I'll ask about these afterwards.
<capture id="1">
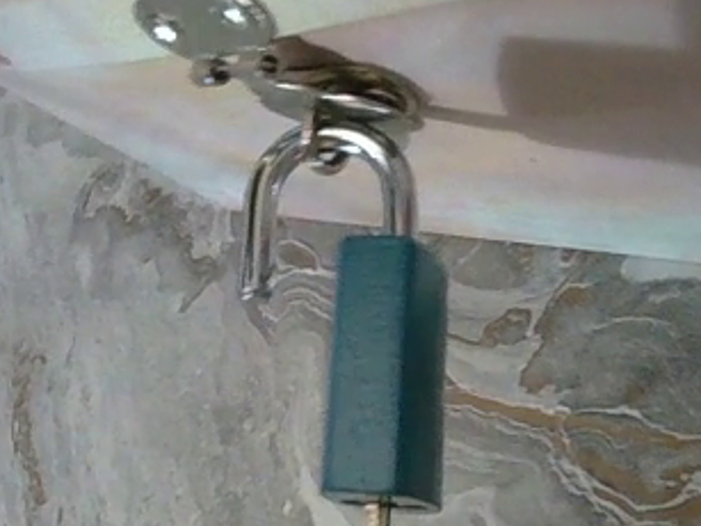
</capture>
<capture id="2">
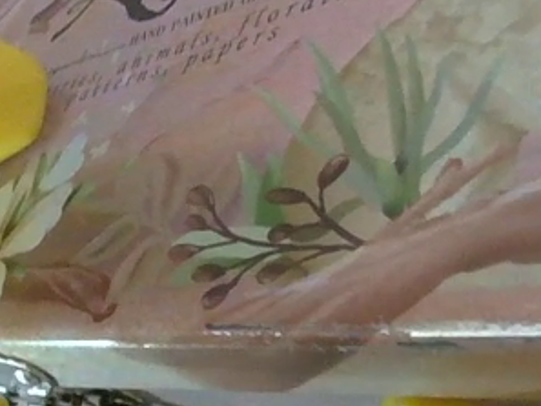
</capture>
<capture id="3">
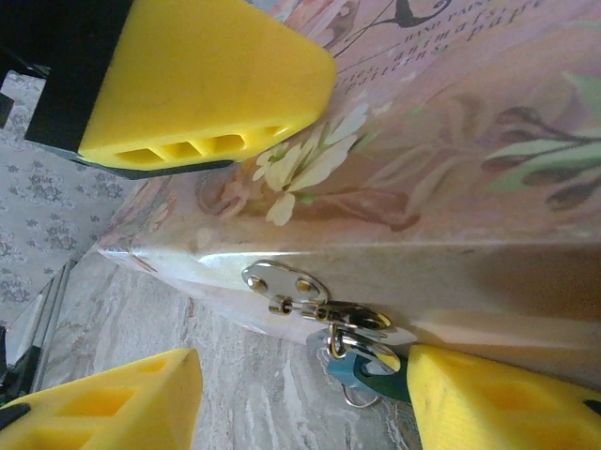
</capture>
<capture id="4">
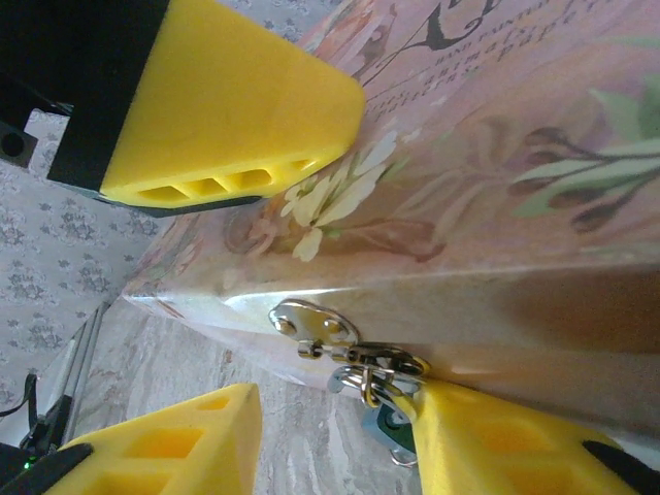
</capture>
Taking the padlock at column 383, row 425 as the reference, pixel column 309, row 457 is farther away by 0.043 m.
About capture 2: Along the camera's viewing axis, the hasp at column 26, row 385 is 0.114 m out.
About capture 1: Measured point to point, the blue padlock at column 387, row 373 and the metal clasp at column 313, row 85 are 0.037 m apart.
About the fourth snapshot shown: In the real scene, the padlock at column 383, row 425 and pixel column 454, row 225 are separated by 0.082 m, point to point.
